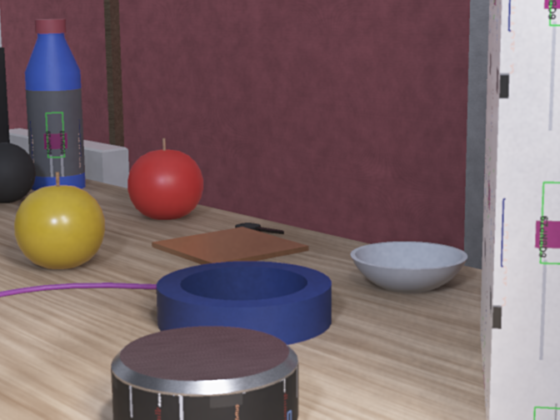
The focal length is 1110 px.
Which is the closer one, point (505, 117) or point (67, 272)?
point (505, 117)

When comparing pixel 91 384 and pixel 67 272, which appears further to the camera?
pixel 67 272

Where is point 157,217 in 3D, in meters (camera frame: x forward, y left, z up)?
(0.941, 0.104, -0.007)

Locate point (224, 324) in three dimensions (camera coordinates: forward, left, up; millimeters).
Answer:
(615, 31, -63)

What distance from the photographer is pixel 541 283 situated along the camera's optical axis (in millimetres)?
464

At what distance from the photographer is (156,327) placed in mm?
656

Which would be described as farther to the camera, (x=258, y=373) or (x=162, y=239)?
(x=162, y=239)

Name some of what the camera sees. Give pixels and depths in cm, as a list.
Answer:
- bowl (408,259): 76.9 cm
- can (206,376): 47.4 cm
- key (259,228): 90.6 cm

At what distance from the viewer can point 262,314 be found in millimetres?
614

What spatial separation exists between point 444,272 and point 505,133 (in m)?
0.265

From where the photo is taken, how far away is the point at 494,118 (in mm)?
496

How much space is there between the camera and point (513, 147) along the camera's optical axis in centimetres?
45.4

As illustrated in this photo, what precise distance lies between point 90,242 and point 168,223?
6.64 inches

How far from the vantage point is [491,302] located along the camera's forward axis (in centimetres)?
48.8

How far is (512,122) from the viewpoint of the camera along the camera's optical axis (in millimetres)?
453

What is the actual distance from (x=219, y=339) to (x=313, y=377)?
2.83 inches

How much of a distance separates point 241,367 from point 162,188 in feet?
1.486

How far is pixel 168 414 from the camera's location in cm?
46.8
